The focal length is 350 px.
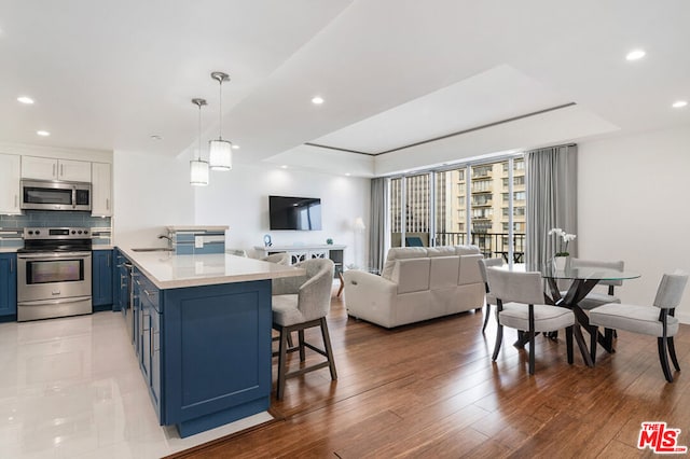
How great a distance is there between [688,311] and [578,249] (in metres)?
1.40

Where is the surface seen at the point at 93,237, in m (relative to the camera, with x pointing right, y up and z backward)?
(-3.79, -0.12, -5.31)

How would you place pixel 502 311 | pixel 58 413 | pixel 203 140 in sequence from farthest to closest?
pixel 203 140 → pixel 502 311 → pixel 58 413

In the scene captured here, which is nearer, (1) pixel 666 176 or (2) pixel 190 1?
(2) pixel 190 1

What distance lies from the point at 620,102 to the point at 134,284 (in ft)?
16.9

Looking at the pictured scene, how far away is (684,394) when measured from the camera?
8.47 ft

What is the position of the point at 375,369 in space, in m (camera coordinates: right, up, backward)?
(0.27, -1.22, -3.09)

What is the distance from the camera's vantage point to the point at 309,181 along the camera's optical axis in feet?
26.3

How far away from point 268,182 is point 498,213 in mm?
4657

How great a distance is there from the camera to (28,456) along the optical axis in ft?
6.32

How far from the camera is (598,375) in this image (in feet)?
9.59

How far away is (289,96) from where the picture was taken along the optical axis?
3.35 metres

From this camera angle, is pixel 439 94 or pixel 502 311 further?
pixel 439 94

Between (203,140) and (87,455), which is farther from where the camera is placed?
(203,140)

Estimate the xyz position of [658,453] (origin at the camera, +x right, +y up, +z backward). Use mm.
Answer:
(1735, -1239, -1954)

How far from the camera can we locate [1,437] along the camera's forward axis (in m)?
2.09

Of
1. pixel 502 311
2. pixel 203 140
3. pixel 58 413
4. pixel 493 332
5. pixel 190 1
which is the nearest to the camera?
pixel 190 1

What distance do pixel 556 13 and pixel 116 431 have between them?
366 centimetres

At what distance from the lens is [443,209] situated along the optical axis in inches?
307

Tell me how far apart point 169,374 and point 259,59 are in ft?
6.92

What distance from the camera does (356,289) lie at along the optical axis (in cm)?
466

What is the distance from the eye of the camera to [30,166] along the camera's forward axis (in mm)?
4840

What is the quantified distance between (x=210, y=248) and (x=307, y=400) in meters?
3.09
